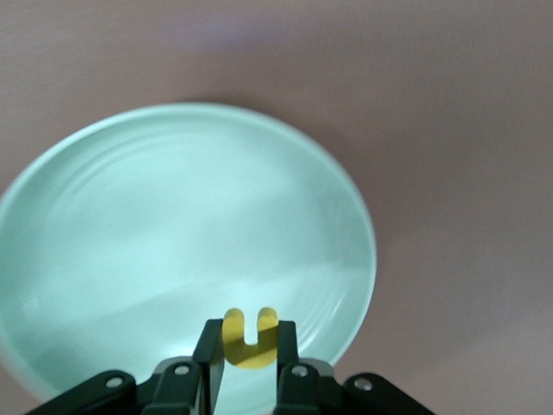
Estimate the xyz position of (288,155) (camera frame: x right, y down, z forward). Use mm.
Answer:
(6, -25, 181)

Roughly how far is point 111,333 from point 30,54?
0.487 feet

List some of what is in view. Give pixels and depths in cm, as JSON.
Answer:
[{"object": "plate", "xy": [159, 236], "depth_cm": 19.8}]

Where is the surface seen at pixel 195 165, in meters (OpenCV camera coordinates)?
(-0.040, -0.021, 0.187)

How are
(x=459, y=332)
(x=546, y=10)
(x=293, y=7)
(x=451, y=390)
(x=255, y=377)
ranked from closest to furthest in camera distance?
(x=293, y=7)
(x=546, y=10)
(x=255, y=377)
(x=459, y=332)
(x=451, y=390)

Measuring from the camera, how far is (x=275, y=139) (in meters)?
0.173

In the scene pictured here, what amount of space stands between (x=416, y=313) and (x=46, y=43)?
26.2cm

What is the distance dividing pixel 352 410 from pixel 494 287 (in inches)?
8.15

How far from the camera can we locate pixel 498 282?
10.30 inches

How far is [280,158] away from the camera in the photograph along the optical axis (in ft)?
0.605

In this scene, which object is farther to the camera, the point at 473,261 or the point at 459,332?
the point at 459,332

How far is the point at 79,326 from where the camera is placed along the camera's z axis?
20.7cm

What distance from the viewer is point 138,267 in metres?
0.202

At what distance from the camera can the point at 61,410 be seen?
0.323 ft

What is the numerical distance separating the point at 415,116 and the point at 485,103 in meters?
0.043

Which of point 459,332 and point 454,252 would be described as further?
point 459,332

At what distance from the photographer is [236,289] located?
219 millimetres

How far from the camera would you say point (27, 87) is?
0.164m
